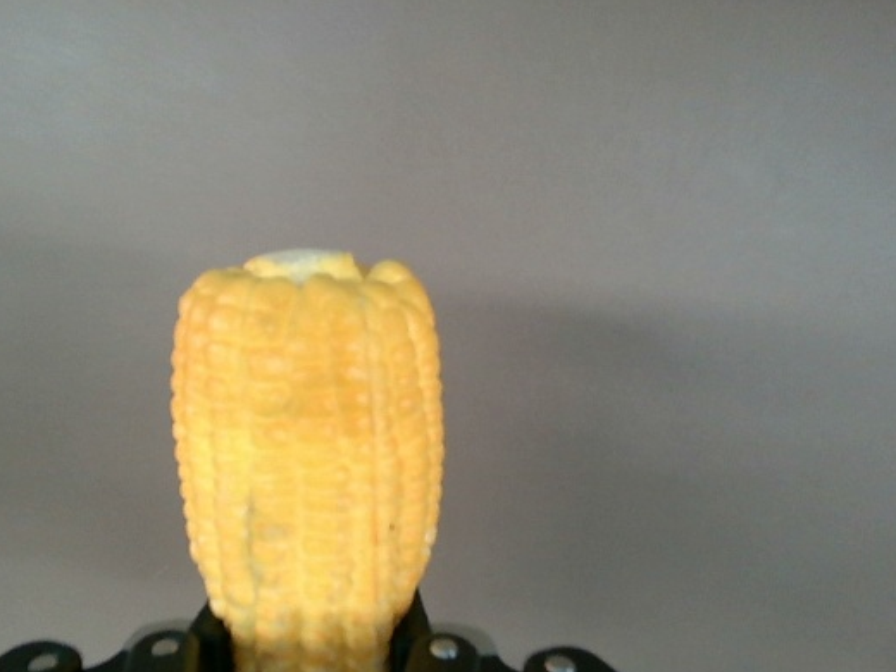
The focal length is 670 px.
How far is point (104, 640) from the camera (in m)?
0.339
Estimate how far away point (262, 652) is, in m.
0.115
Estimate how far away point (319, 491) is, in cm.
10.6
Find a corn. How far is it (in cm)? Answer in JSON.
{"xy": [305, 407], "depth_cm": 10.3}
